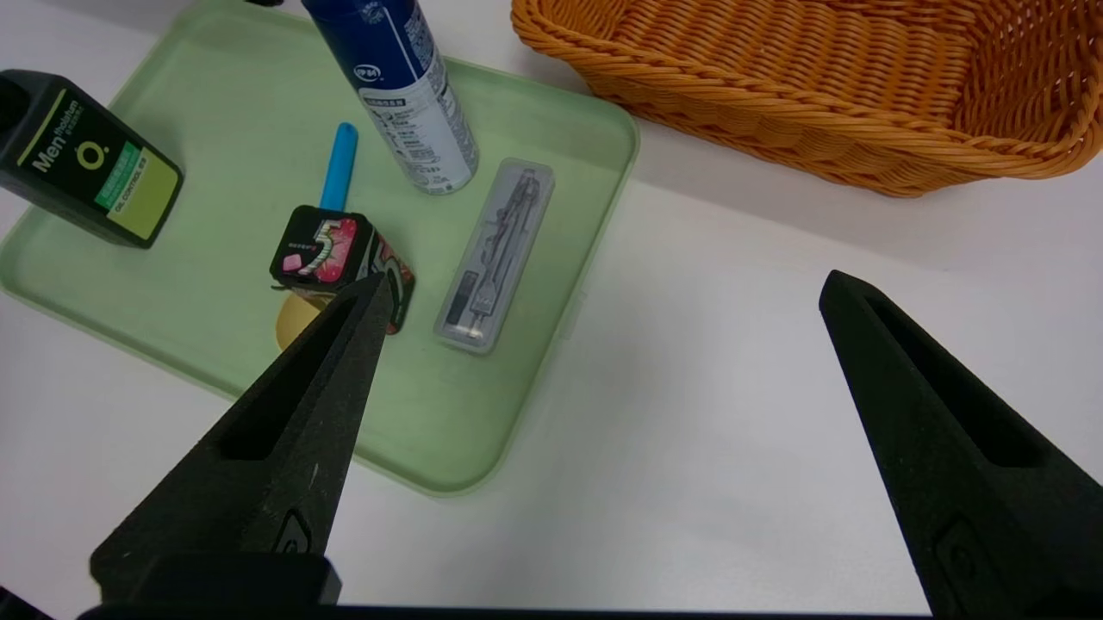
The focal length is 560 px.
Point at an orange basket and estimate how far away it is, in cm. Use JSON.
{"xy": [909, 97], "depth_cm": 34.9}
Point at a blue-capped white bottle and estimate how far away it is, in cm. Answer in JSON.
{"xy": [377, 33], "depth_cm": 24.2}
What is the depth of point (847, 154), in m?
0.307
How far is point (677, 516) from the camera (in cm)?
29.1
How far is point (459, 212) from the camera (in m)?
0.362
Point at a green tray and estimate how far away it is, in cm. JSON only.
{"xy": [235, 97], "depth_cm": 41.5}
